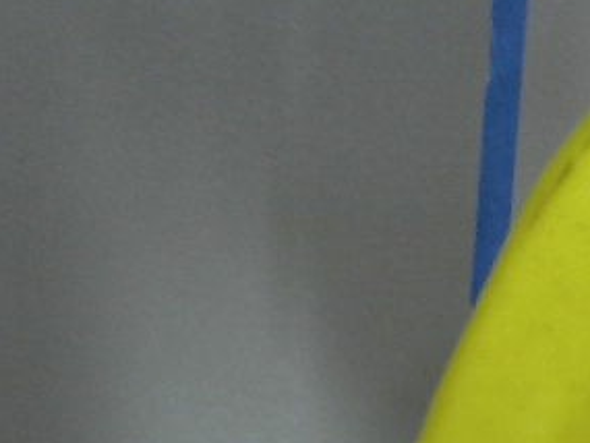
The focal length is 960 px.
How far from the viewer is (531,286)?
4.16 inches

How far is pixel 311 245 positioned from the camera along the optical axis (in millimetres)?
253

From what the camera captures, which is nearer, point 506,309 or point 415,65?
point 506,309

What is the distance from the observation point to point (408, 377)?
0.845ft

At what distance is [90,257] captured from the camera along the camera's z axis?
251mm

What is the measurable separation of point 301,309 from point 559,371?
0.510ft

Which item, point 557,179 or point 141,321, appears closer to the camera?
point 557,179

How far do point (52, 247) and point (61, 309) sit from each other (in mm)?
16

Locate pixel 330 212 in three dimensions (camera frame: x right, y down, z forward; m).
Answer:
(0.009, -0.002, 0.253)

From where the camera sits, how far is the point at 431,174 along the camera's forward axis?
0.253 metres

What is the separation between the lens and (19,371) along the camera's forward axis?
0.832ft

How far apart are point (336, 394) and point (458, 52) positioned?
0.097 metres

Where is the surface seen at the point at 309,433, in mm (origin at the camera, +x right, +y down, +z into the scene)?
(4, 58, 258)

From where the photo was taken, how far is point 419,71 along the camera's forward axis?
9.85 inches

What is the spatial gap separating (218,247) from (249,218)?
0.011 metres

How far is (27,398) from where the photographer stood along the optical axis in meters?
0.254

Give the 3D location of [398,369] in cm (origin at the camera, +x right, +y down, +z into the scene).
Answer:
(2.8, 4.0, 25.7)

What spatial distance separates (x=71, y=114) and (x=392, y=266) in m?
0.090

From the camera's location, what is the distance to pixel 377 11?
0.248m

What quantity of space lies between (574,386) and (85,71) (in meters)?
0.176
